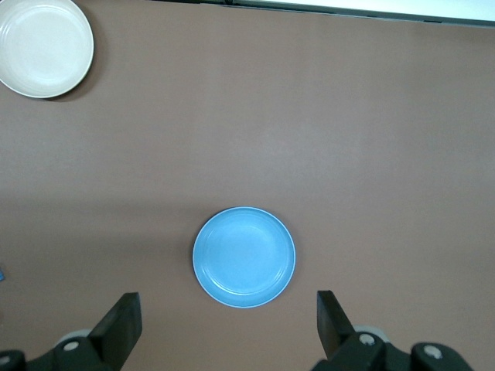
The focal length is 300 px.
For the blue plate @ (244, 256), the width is 19.7 cm.
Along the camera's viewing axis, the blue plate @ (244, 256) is 59.0 cm out.
